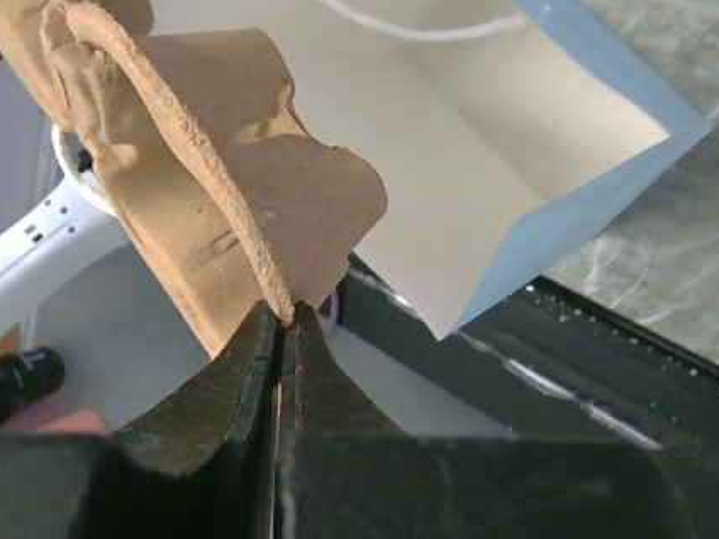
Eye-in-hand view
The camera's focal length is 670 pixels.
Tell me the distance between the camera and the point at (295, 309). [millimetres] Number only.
139
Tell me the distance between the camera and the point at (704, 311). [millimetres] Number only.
466
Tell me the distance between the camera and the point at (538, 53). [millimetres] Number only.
484
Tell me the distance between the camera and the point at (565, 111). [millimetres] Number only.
483
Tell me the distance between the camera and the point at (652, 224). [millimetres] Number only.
471
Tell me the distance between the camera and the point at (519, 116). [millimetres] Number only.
500
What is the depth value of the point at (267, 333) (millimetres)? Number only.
123
